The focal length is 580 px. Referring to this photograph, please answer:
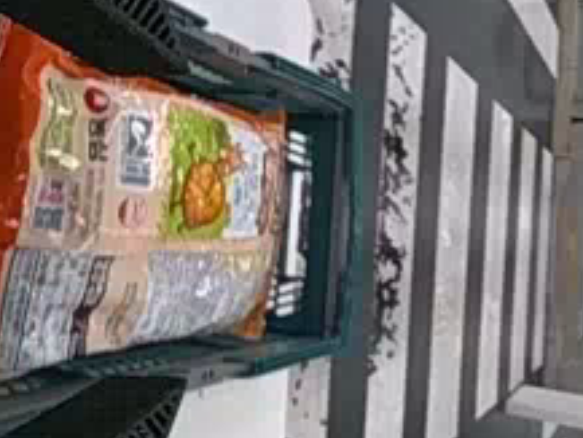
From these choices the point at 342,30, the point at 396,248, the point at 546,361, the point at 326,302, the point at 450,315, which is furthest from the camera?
the point at 546,361

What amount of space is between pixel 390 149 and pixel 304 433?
4.089 ft

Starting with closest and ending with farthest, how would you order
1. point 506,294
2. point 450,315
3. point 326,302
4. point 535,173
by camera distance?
point 326,302 < point 450,315 < point 506,294 < point 535,173

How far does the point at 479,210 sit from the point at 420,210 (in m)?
1.032

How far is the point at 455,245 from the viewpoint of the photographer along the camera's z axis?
334.8 centimetres

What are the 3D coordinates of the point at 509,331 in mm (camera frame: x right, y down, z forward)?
(1765, 922, 4512)

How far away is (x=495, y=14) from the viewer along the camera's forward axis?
3.887m

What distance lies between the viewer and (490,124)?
12.643ft

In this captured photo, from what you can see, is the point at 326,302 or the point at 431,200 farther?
the point at 431,200

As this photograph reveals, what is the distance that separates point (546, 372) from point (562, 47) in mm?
3549

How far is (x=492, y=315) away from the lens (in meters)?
4.080

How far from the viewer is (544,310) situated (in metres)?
5.729

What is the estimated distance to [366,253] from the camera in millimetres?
2426

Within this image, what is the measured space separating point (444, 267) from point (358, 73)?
4.511ft

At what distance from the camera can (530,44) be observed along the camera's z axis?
4.807m

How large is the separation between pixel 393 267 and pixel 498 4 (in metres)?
2.364

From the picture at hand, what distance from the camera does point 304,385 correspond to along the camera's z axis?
2.073 metres

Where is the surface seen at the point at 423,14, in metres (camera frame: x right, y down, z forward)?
(0.651, -1.013, 2.821)

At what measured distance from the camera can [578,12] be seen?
6520 mm

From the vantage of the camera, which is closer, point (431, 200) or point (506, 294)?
point (431, 200)

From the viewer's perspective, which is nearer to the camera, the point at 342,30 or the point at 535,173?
the point at 342,30

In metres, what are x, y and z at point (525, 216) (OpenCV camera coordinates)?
(2.043, -0.025, 4.851)

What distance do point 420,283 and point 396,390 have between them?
0.554 metres
